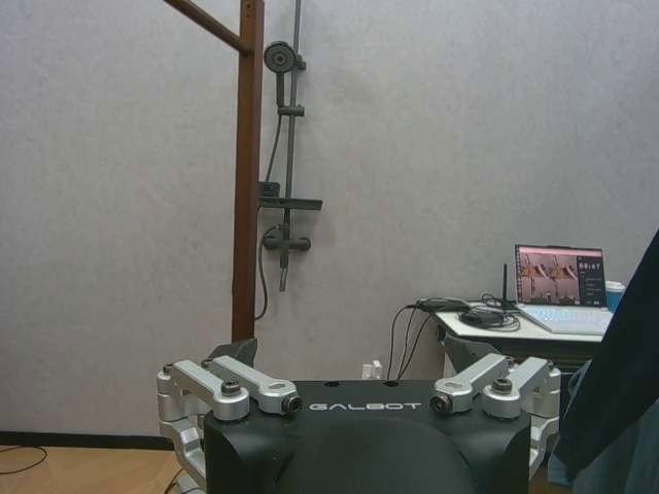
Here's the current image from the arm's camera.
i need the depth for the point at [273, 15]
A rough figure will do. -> 1.6 m
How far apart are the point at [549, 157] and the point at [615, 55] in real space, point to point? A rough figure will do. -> 0.5 m
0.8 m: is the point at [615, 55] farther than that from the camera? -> yes
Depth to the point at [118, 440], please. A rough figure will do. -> 1.8 m
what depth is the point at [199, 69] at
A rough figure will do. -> 1.6 m
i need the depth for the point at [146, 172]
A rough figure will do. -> 1.7 m
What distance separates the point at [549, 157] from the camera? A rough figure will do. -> 1.7 m
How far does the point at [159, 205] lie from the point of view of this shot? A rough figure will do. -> 1.7 m
